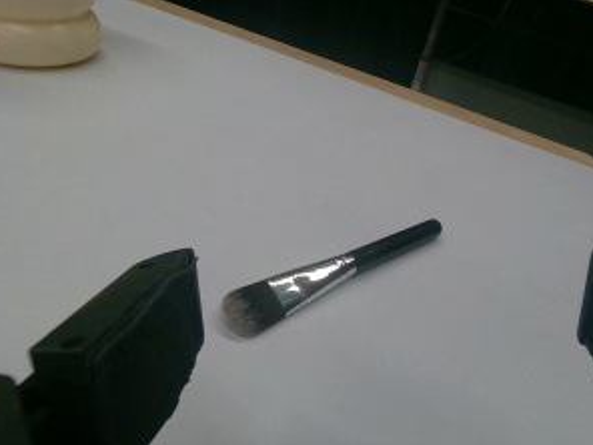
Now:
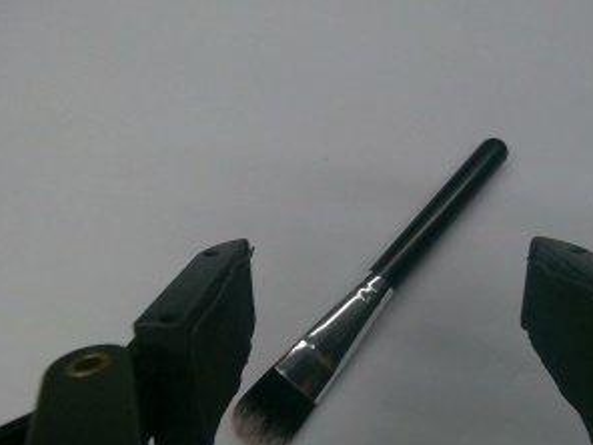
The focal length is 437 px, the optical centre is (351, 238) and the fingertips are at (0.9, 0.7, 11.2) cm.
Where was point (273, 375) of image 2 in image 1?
[262, 282]
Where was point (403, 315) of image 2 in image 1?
[355, 295]
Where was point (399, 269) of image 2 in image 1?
[364, 258]
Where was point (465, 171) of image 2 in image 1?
[414, 229]
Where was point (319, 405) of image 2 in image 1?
[288, 318]
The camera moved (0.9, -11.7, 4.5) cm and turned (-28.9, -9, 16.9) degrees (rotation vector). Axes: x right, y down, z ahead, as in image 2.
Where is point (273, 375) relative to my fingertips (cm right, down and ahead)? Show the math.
In image 1: (262, 282)
Lens distortion: small
With the camera's turn undone = (262, 282) rotated by (28.9, 9, -16.9) degrees = (312, 71)
Parallax in y = 71 - 375 = -304 px
Pixels from centre = 71 - 238 = -167 px
Depth = (focal length × move down - pixels from centre × move ahead) / parallax = (437 × (-11.7) - (-167) × 4.5) / (-304) = (-5112.9 - (-751.5)) / (-304) = -4361.4 / (-304) = 14.3 cm
Right of the camera = (x - centre x) × depth / focal length = (273 - 351) × 14.3 / 437 = -2.6 cm
Down from the camera = (y - centre y) × depth / focal length = (375 - 238) × 14.3 / 437 = 4.5 cm
From the fingertips = (right, down, depth) - fingertips = (-2.6, 4.5, 14.3) - (0.9, 0.7, 11.2) = (-3.5, 3.8, 3.1) cm
Between the fingers? no
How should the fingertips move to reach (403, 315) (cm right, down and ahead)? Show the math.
In image 1: (355, 295)
Lens distortion: small
With the camera's turn undone = (355, 295) rotated by (28.9, 9, -16.9) degrees = (410, 53)
Parallax in y = 53 - 315 = -262 px
Pixels from centre = 53 - 238 = -185 px
Depth = (focal length × move down - pixels from centre × move ahead) / parallax = (437 × (-11.7) - (-185) × 4.5) / (-262) = (-5112.9 - (-832.5)) / (-262) = -4280.4 / (-262) = 16.3 cm
Right of the camera = (x - centre x) × depth / focal length = (403 - 351) × 16.3 / 437 = 1.9 cm
Down from the camera = (y - centre y) × depth / focal length = (315 - 238) × 16.3 / 437 = 2.9 cm
From the fingertips = (right, down, depth) - fingertips = (1.9, 2.9, 16.3) - (0.9, 0.7, 11.2) = (1.0, 2.2, 5.1) cm
Between the fingers? no
